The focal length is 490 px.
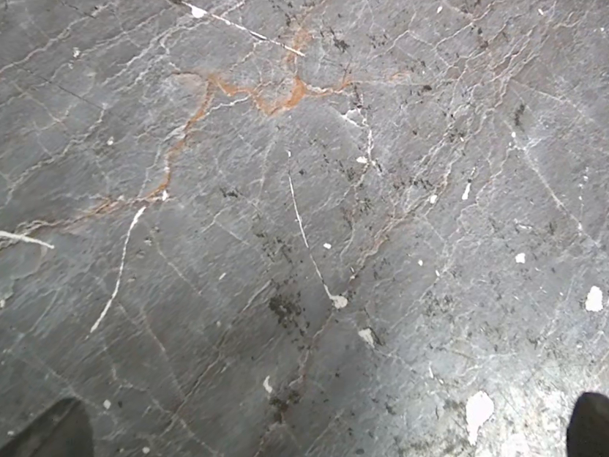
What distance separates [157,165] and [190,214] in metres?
0.02

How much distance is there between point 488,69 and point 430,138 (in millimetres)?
34

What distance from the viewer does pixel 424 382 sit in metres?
0.15

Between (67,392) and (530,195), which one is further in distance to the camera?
(530,195)

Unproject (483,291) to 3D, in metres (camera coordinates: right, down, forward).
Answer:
(0.056, 0.017, 0.153)

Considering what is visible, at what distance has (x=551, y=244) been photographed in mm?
158

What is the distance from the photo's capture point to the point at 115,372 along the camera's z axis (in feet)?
0.45

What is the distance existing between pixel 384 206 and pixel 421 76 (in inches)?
1.72

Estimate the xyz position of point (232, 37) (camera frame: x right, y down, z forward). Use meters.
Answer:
(-0.023, -0.057, 0.151)

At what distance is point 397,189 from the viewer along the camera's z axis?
15.3cm

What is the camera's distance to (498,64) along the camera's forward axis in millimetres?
163

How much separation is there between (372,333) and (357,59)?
0.263 ft

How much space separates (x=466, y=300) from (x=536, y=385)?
0.03 m

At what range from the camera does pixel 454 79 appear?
0.524 feet

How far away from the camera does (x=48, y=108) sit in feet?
0.47

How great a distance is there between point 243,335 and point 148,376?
2.6 centimetres

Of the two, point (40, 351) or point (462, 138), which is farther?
point (462, 138)

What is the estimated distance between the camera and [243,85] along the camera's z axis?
0.15m

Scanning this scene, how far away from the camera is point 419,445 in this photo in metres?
0.15

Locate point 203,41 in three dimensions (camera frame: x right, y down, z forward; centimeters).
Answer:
(-3.1, -5.5, 15.0)
